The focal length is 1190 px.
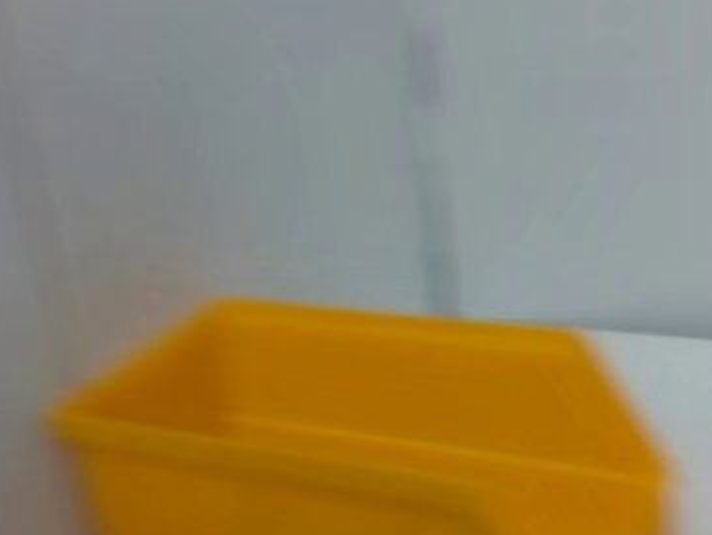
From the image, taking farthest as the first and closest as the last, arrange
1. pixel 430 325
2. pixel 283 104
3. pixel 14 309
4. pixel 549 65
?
pixel 549 65, pixel 283 104, pixel 430 325, pixel 14 309

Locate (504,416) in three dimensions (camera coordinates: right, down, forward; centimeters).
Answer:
(6.6, 6.7, 53.4)

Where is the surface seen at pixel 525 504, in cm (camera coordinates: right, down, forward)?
(7.5, 10.6, 53.3)

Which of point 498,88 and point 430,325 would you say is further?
point 498,88

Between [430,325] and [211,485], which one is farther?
[430,325]

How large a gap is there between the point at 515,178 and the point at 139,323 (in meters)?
0.37

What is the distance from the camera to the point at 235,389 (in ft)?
1.89

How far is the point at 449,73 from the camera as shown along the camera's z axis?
0.81 meters

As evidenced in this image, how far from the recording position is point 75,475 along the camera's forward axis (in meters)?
0.48

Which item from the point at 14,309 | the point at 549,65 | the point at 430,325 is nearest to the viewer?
the point at 14,309

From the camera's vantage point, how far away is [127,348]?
0.52 m

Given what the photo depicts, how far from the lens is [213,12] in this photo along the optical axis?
563 millimetres

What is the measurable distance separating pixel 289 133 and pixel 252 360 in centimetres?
13.2

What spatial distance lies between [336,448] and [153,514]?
12.1 centimetres

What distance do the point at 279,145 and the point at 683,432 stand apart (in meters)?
0.28

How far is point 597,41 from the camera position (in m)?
0.77

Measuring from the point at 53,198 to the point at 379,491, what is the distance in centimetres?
17.4

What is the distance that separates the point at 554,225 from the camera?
0.82m

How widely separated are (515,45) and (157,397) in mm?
382

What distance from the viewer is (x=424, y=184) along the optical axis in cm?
81.4

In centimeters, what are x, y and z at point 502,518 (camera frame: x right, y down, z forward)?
(4.9, 8.5, 40.3)

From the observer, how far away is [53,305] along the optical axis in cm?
46.8
